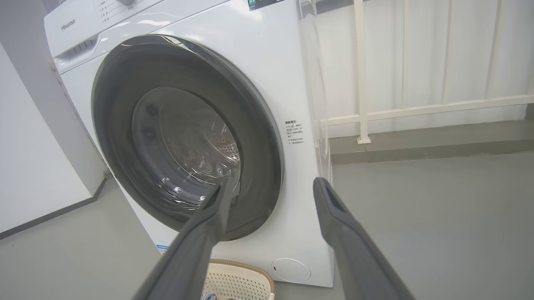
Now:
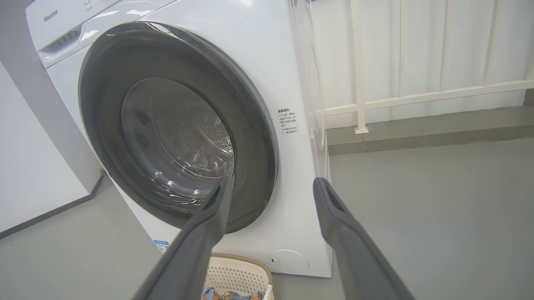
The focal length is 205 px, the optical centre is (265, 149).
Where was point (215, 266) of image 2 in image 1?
[216, 273]
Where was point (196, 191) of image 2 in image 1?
[202, 198]
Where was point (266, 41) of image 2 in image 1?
[275, 55]
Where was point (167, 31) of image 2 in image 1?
[180, 44]
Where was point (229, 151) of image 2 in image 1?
[234, 159]
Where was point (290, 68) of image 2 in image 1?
[297, 81]
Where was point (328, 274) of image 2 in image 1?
[330, 284]
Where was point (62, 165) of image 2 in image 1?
[67, 167]
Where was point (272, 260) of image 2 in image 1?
[274, 268]
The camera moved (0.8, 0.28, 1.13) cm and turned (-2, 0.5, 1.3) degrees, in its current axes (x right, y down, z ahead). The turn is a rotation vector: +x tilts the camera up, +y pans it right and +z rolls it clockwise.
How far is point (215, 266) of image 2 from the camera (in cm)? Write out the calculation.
Match in image 1: (216, 273)
Lens distortion: small
Corrected for the turn = (216, 273) rotated by (2, -0.5, -1.3) degrees = (218, 265)
Disparity in x = 218 - 215 = 3 px, too small to triangulate
Estimated depth ≈ 56.1 cm
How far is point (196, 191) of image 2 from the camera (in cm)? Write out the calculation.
Match in image 1: (202, 198)
Lens distortion: small
Corrected for the turn = (202, 198) rotated by (2, -0.5, -1.3) degrees = (202, 192)
Disparity in x = 202 - 196 = 6 px, too small to triangulate
Estimated depth ≈ 51.2 cm
